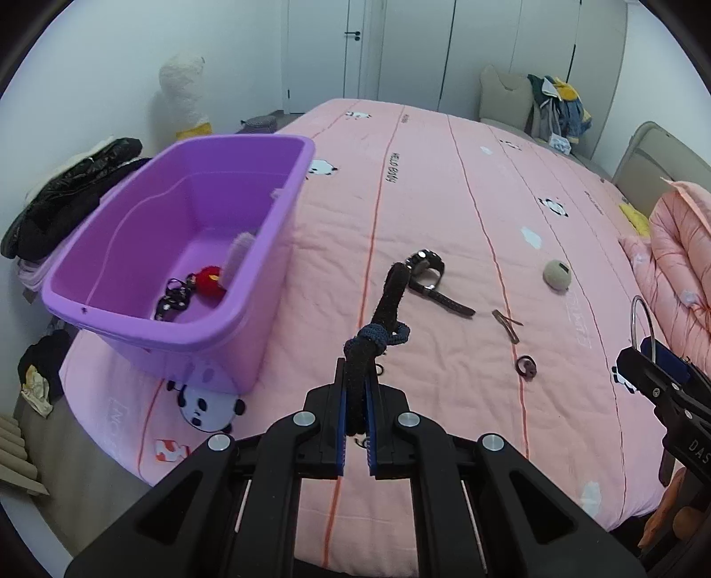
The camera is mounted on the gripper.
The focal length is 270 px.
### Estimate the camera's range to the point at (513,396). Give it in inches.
12.6 inches.

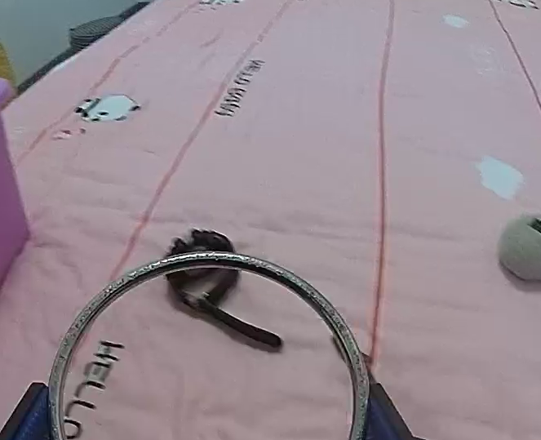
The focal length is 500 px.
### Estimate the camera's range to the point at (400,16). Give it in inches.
39.6 inches.

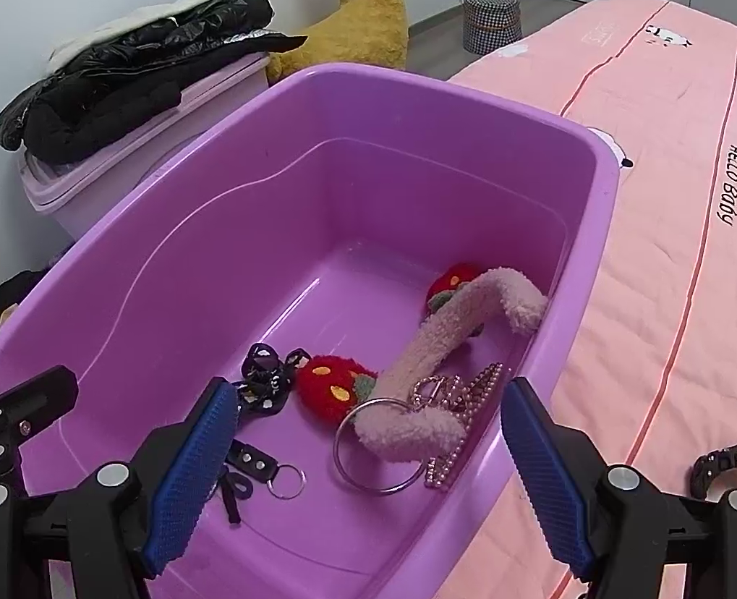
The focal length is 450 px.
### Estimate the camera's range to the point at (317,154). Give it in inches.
14.3 inches.

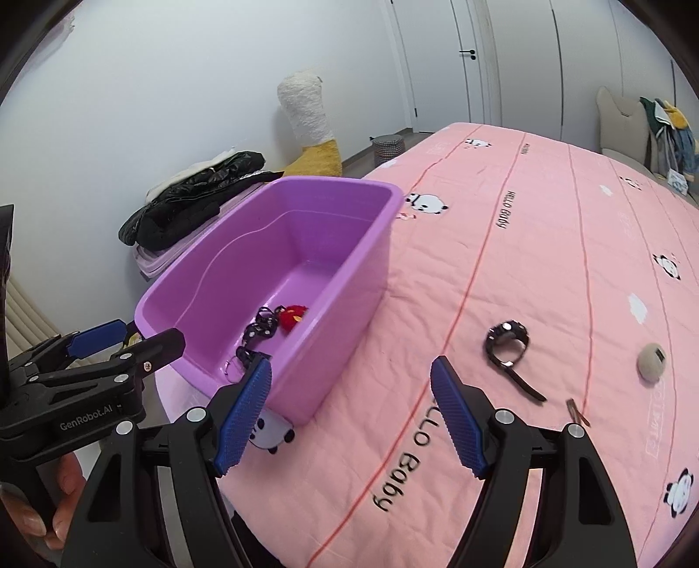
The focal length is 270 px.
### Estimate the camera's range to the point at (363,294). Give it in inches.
14.0 inches.

